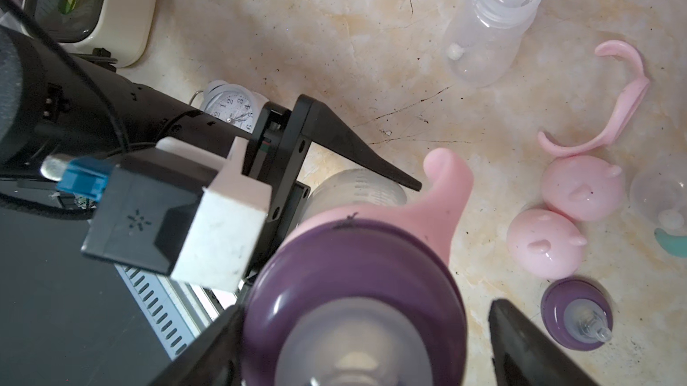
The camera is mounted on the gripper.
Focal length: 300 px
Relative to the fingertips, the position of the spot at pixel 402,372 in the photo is lower.
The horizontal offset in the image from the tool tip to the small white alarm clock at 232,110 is 16.1 cm left.
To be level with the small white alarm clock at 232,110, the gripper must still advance 27.6 cm.
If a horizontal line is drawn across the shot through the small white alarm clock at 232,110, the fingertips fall below it.
